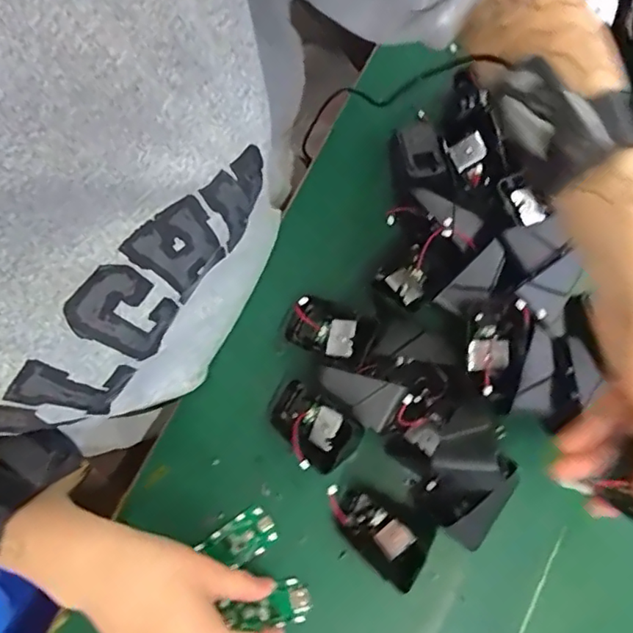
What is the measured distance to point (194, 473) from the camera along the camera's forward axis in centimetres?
42.2

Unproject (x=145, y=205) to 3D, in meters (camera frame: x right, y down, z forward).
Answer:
(-0.081, -0.053, 0.259)

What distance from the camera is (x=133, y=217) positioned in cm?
26.0

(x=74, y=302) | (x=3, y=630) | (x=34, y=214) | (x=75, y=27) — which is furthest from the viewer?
(x=3, y=630)

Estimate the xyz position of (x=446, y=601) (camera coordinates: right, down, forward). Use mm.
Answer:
(94, 207, 394)

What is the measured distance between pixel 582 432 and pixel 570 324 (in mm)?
131

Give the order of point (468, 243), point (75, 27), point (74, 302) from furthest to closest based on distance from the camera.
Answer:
1. point (468, 243)
2. point (74, 302)
3. point (75, 27)

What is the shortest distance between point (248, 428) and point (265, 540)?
0.274 feet

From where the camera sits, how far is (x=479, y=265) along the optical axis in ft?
1.318

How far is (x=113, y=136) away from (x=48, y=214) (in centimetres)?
4.2

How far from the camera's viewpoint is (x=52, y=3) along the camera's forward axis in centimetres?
18.5

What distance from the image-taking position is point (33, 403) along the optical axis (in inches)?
10.35

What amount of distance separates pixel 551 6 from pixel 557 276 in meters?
0.176

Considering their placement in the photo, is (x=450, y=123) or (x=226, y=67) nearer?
(x=226, y=67)

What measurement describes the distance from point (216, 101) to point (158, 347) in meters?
0.143

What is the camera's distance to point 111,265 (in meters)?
0.262

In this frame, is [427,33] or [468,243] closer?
[427,33]

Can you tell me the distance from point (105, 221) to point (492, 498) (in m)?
0.285

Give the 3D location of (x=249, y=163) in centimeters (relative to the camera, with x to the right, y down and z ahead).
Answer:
(-3.7, -8.3, 29.7)

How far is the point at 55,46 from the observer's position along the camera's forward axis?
0.628ft

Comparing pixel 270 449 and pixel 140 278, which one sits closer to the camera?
pixel 140 278

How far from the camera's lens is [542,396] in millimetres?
382

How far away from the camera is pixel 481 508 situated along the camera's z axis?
0.354 metres
